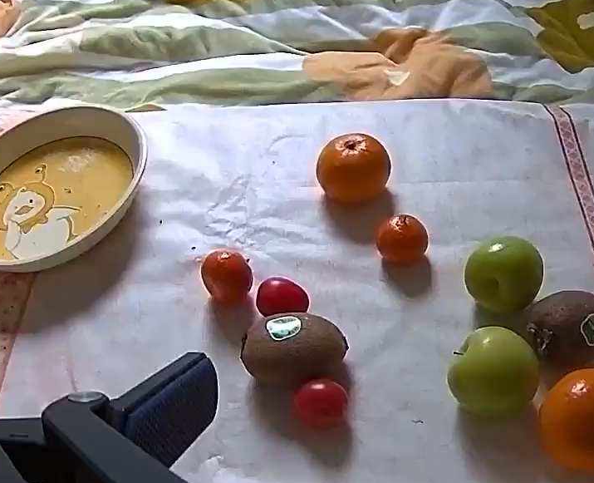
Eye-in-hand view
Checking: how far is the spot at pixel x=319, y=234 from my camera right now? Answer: About 48.4 centimetres.
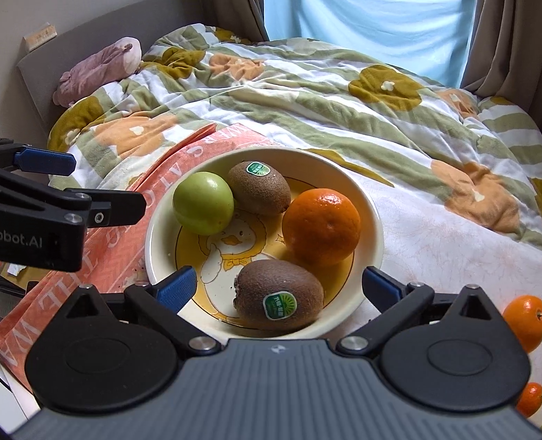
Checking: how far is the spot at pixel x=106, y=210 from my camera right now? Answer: About 10.1 centimetres.
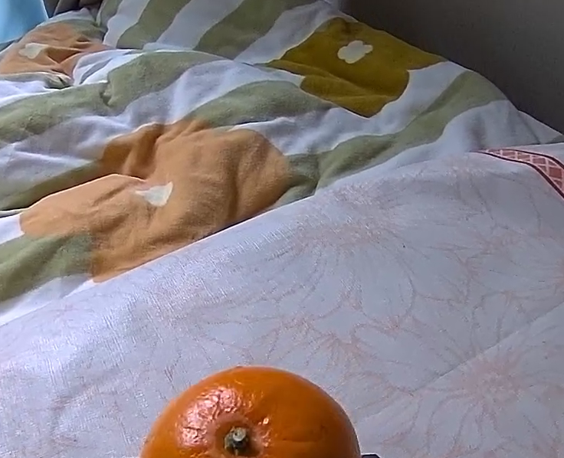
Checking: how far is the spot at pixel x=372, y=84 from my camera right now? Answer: About 73.1 centimetres.
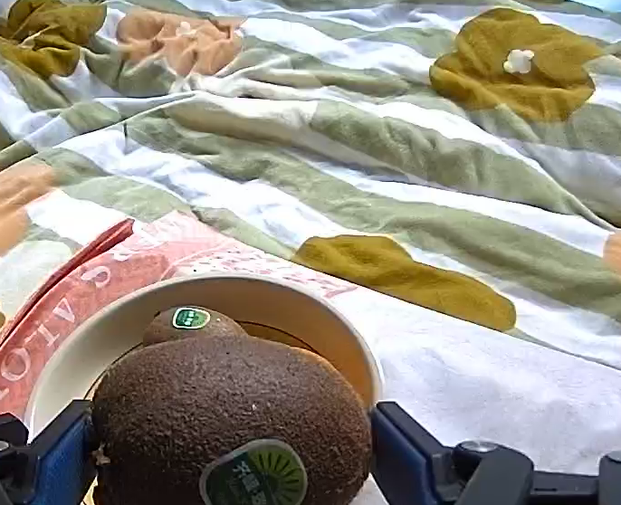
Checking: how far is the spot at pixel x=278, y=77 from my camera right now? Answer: About 101.8 centimetres.
